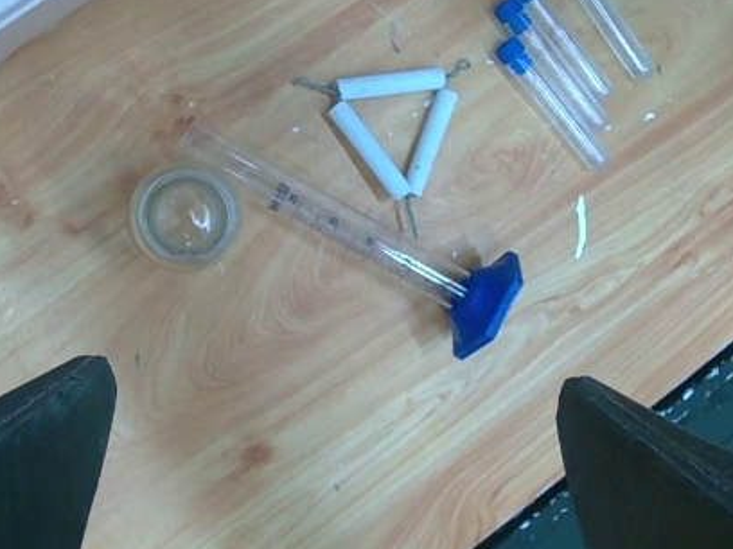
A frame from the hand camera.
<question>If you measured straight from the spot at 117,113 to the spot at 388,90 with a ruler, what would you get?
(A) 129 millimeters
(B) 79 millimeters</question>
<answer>A</answer>
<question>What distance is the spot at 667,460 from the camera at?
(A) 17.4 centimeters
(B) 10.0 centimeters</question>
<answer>B</answer>
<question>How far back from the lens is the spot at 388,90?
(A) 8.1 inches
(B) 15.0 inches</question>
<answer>B</answer>
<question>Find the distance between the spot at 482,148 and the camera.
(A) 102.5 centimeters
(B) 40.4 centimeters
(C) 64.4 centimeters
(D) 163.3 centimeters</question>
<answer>B</answer>
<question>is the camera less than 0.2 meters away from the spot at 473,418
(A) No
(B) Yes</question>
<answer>A</answer>
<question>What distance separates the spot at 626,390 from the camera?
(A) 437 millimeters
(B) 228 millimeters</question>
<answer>A</answer>
